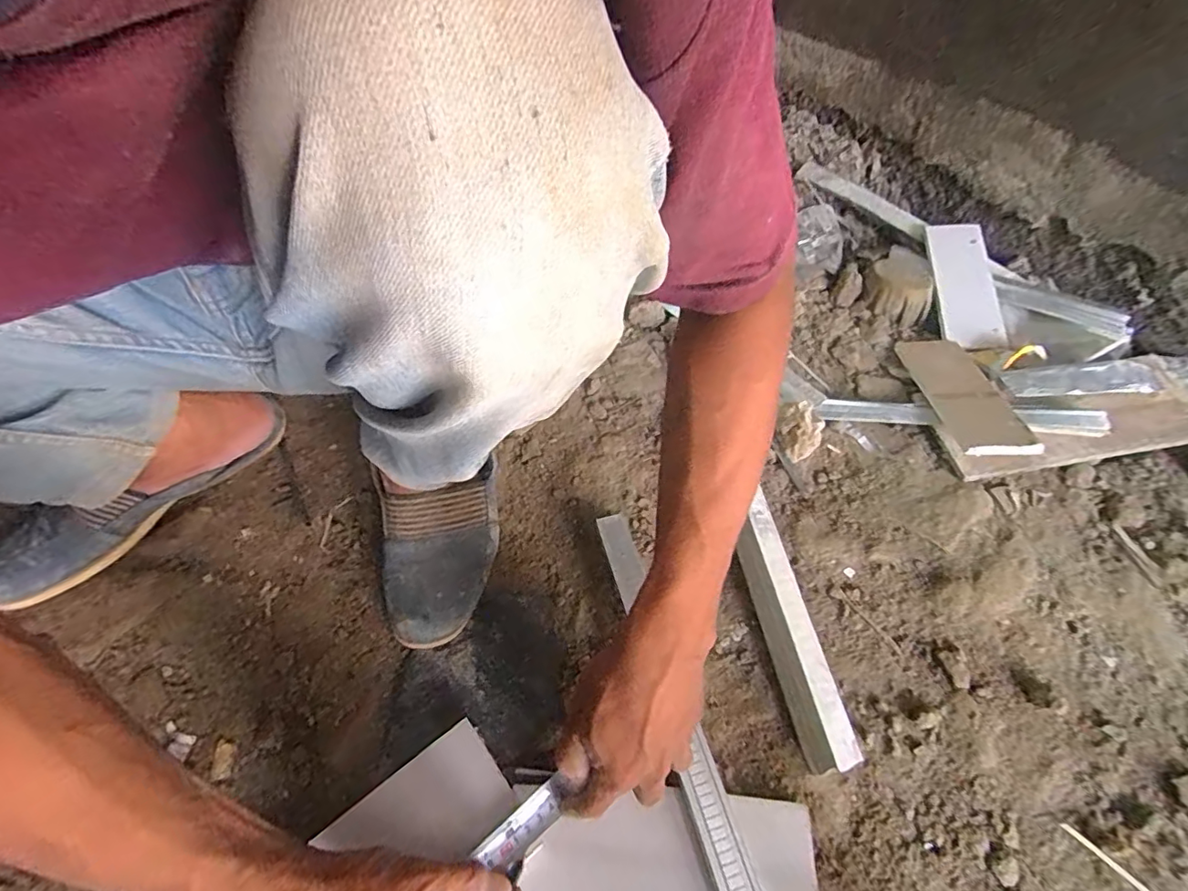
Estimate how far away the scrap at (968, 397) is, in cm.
62.0
